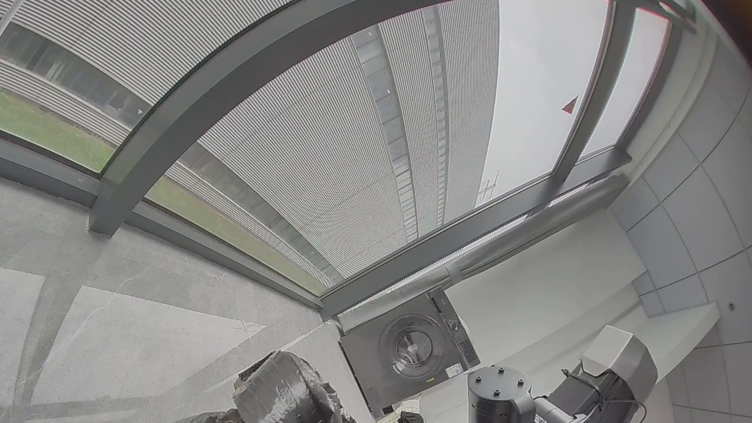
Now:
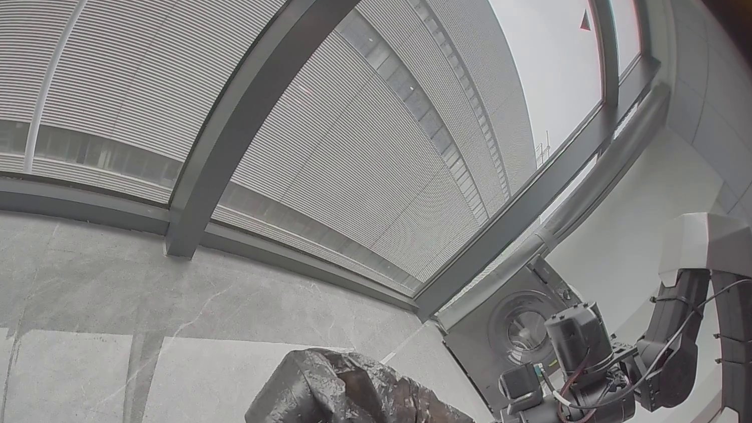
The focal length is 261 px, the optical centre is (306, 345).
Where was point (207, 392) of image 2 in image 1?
[111, 377]
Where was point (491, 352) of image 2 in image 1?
[379, 359]
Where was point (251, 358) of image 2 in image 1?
[153, 346]
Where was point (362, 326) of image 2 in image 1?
[262, 322]
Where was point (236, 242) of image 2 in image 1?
[158, 225]
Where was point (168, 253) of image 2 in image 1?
[90, 228]
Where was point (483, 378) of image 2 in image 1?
[367, 380]
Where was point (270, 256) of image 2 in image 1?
[189, 242]
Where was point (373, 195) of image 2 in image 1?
[301, 205]
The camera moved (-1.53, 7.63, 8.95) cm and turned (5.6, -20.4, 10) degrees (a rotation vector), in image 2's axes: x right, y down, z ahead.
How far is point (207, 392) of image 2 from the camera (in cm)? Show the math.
Same point in image 1: (111, 377)
Lens distortion: too large to triangulate
Depth ≈ 41.7 cm
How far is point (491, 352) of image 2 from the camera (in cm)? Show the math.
Same point in image 1: (379, 359)
Lens distortion: too large to triangulate
Depth ≈ 140.8 cm
